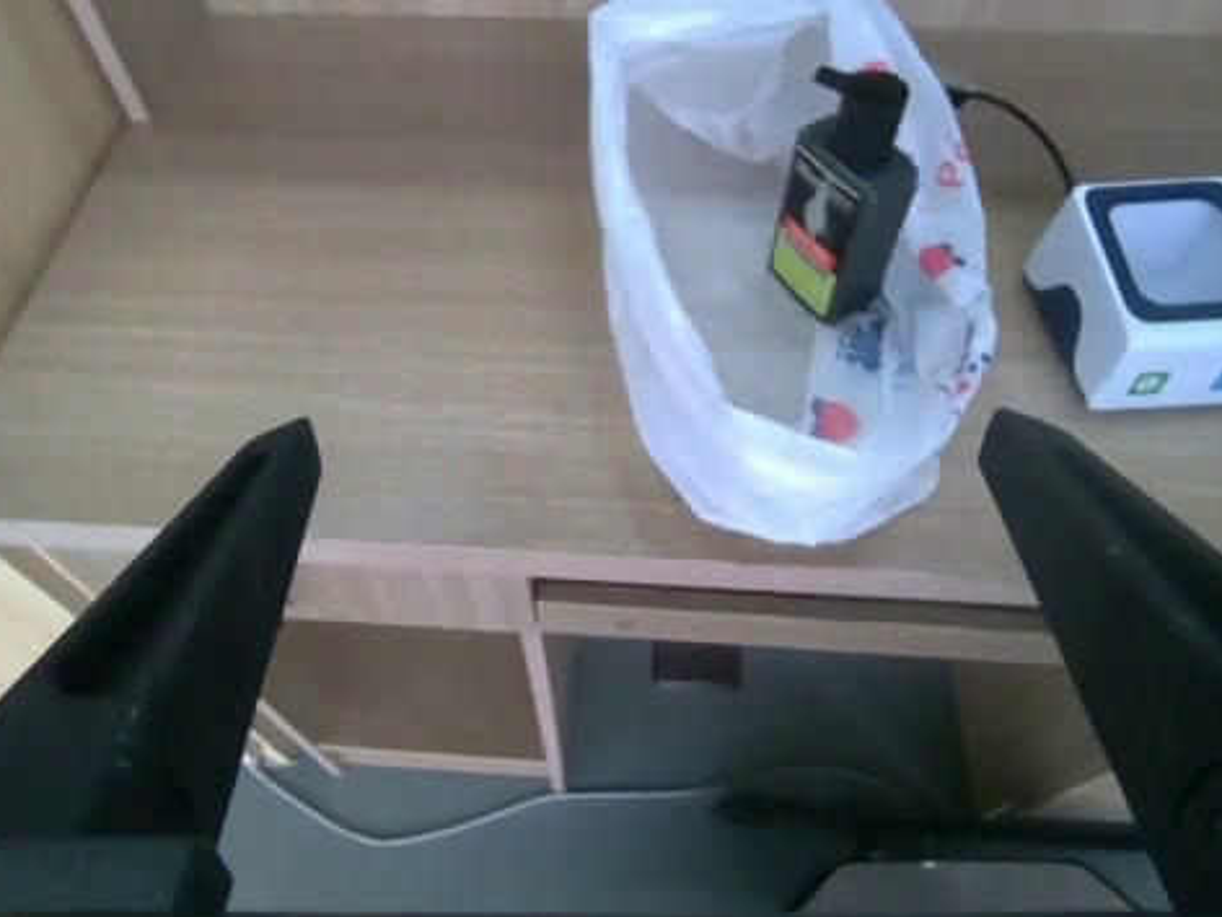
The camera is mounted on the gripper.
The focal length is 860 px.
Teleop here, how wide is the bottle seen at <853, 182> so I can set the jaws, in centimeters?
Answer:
6.2
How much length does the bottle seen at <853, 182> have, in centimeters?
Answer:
12.8
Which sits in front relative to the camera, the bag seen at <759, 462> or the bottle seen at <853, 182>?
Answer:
bag
